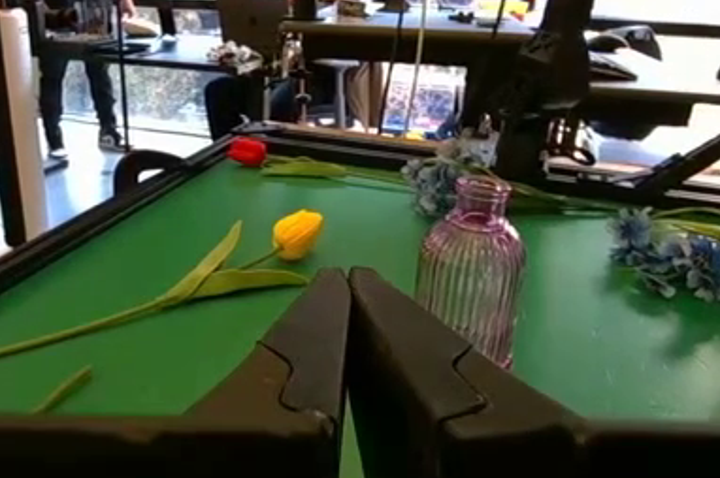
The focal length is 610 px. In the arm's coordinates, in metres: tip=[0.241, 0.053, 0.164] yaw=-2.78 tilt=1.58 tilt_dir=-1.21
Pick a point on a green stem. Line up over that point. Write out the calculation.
Green stem: at (80, 379)
Where the gripper would land: below the picture
Offset right in the picture ≈ -0.131 m
Offset up in the picture ≈ 0.209 m
Picture right, in the arm's axes = (cos(yaw), sin(yaw)) = (cos(-2.78), sin(-2.78)) = (-0.935, -0.354)
Picture up, in the arm's axes = (-sin(yaw), cos(yaw)) = (0.354, -0.935)
Move = offset right · picture right + offset up · picture up = -0.131 · (-0.935, -0.354) + 0.209 · (0.354, -0.935) = (0.196, -0.149) m
Target = tip + move = (0.241, 0.053) + (0.196, -0.149) = (0.437, -0.096) m
Distance to move = √(0.196² + (-0.149)²) = 0.246 m
Lined up before the move (within 0.02 m)? 0.246 ≥ 0.02, so no
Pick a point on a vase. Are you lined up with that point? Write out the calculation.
Vase: at (472, 249)
Where the gripper would land: below the picture
Offset right in the picture ≈ 0.096 m
Offset up in the picture ≈ 0.221 m
Picture right, in the arm's axes = (cos(yaw), sin(yaw)) = (cos(-2.78), sin(-2.78)) = (-0.935, -0.354)
Picture up, in the arm's axes = (-sin(yaw), cos(yaw)) = (0.354, -0.935)
Move = offset right · picture right + offset up · picture up = 0.096 · (-0.935, -0.354) + 0.221 · (0.354, -0.935) = (-0.012, -0.241) m
Target = tip + move = (0.241, 0.053) + (-0.012, -0.241) = (0.229, -0.188) m
Distance to move = √((-0.012)² + (-0.241)²) = 0.241 m
Lined up (within 0.02 m)? 0.241 ≥ 0.02, so no
